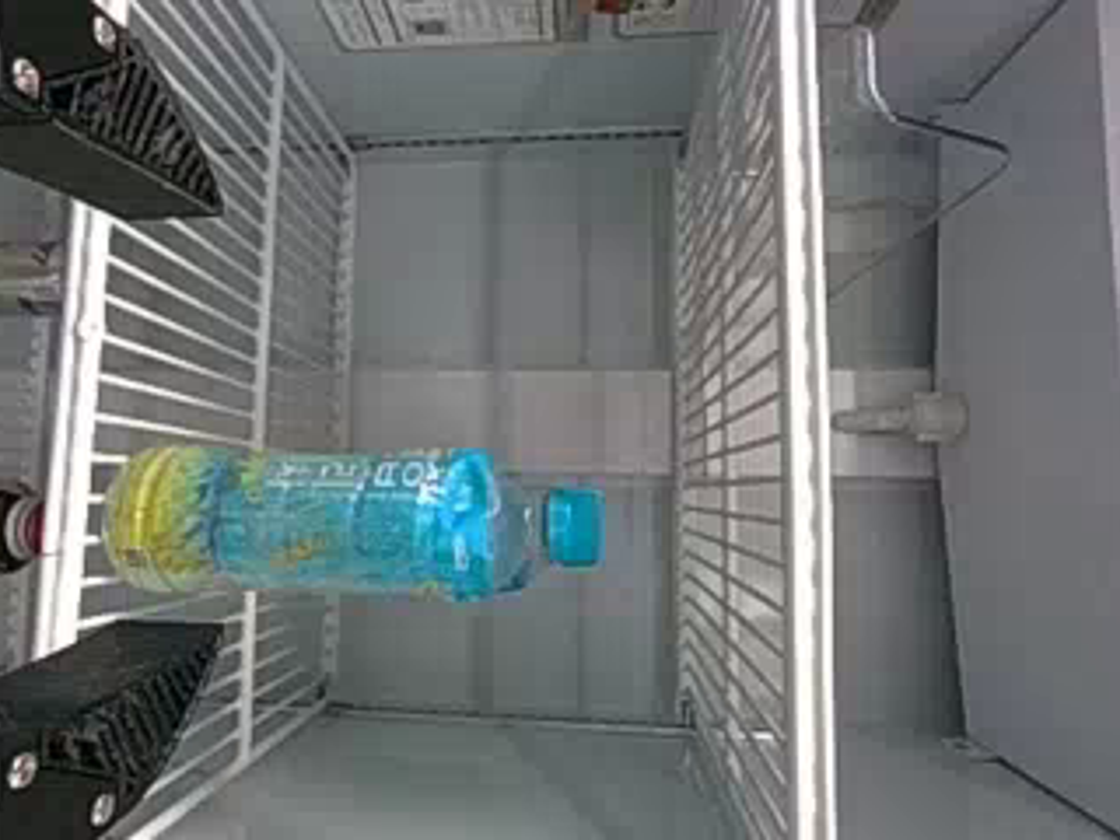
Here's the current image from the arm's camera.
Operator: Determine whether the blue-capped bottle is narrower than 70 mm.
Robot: yes
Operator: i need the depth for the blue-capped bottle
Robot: 302 mm
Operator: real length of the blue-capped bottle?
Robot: 205 mm
